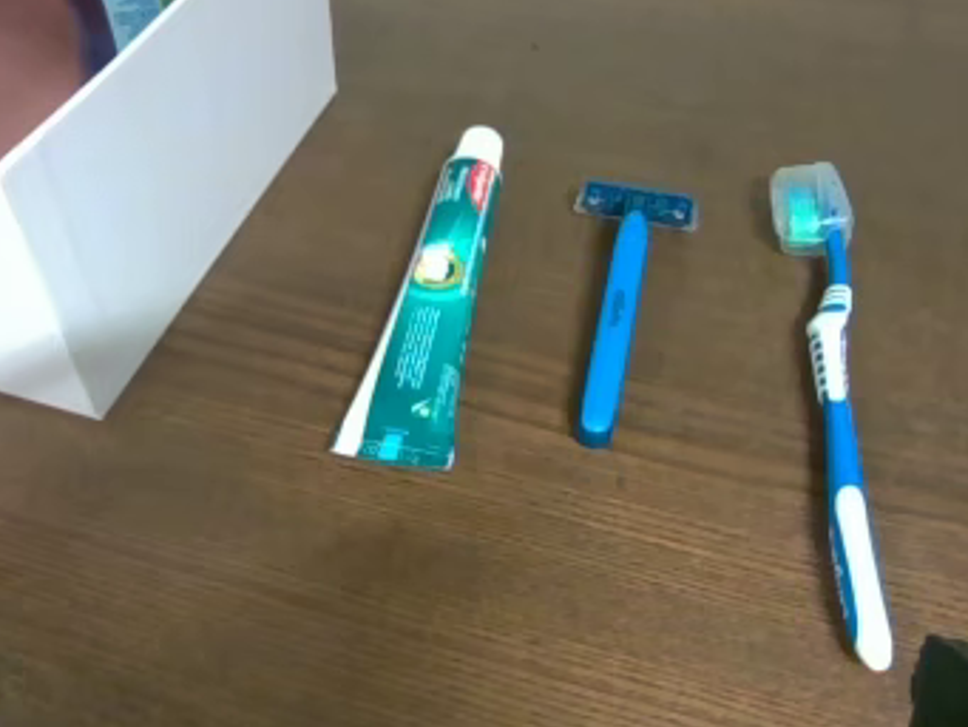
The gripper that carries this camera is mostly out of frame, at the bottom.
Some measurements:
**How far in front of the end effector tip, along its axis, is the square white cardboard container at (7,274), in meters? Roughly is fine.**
approx. 0.15 meters

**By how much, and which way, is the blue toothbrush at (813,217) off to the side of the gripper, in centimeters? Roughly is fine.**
14 centimeters right

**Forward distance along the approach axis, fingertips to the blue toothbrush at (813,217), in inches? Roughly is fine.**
approx. 10 inches

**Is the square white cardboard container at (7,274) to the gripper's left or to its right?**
left

